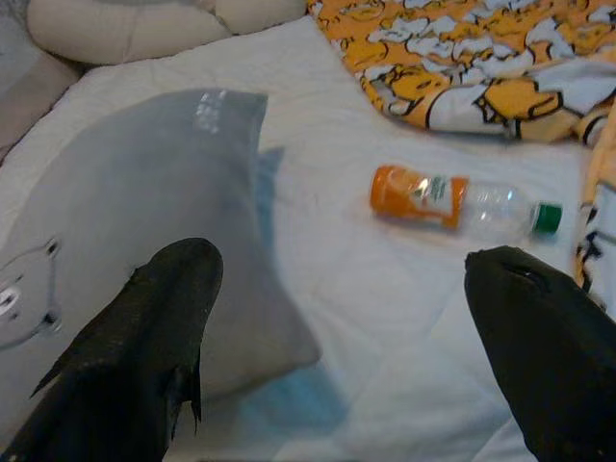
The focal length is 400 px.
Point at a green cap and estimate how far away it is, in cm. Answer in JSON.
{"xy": [551, 212], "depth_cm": 37.2}
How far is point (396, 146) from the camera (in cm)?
56.1
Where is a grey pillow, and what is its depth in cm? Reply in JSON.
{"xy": [159, 173], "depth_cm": 31.8}
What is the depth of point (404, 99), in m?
0.633
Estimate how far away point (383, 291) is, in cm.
38.1
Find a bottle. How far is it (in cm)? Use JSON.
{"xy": [495, 212], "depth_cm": 39.8}
